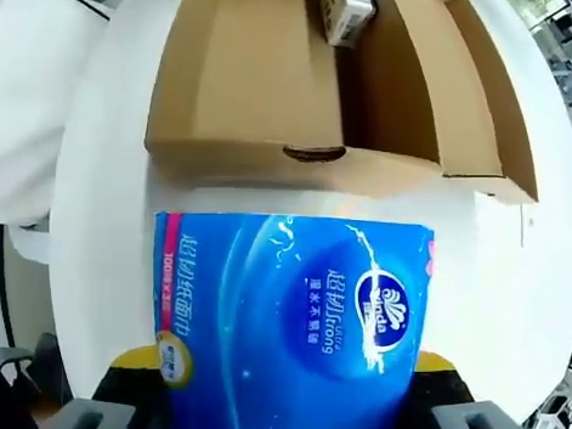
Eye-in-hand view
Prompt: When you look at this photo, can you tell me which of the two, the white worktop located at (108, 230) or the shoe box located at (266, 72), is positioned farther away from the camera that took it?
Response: the shoe box

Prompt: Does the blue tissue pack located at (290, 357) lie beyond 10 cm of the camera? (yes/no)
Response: no

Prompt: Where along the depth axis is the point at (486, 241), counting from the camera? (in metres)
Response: 0.236 m

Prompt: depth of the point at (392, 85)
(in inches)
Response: 6.4 in

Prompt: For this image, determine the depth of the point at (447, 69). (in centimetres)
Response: 15.3 cm

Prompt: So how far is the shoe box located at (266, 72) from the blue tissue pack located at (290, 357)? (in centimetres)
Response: 22.3 cm

